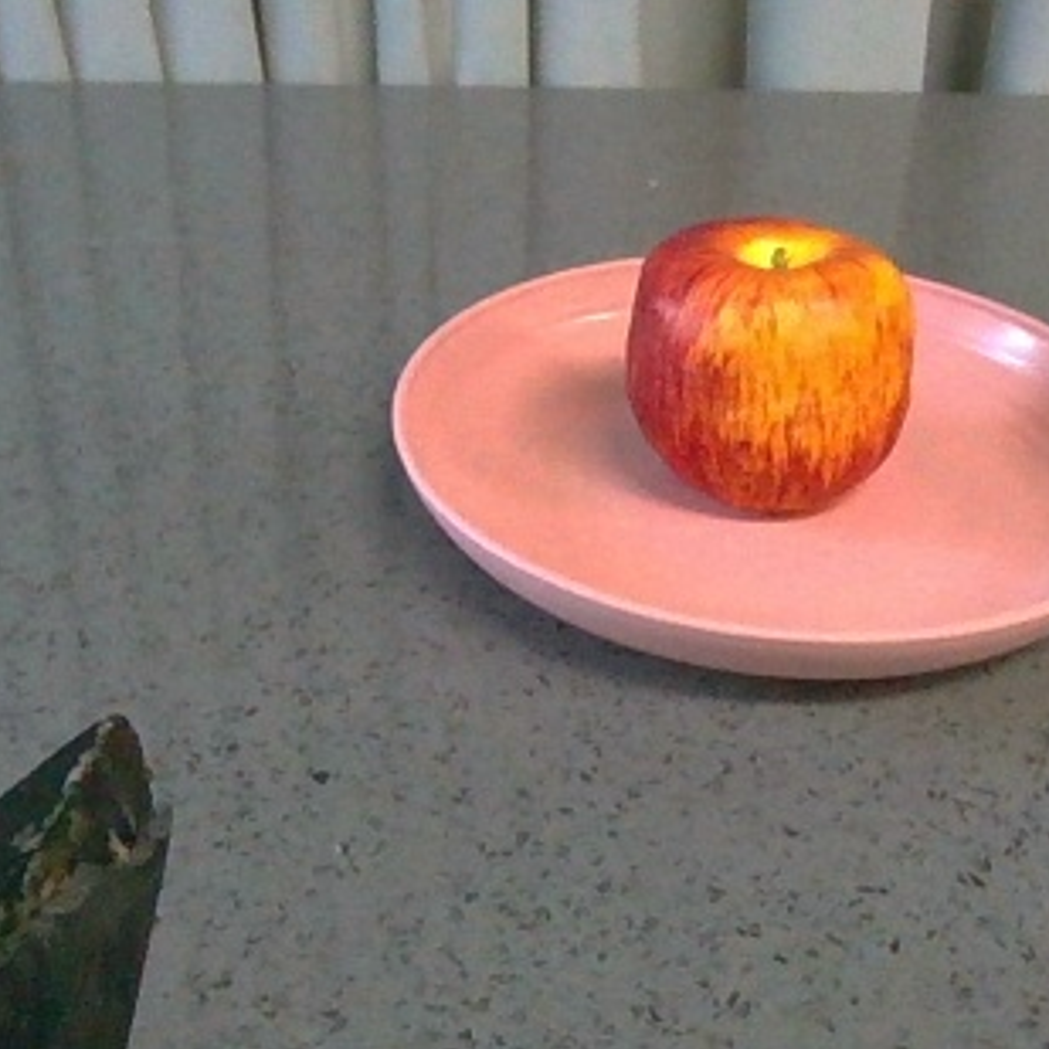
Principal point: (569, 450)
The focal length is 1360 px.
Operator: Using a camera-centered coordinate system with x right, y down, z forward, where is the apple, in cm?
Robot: [4.5, -2.4, 30.7]
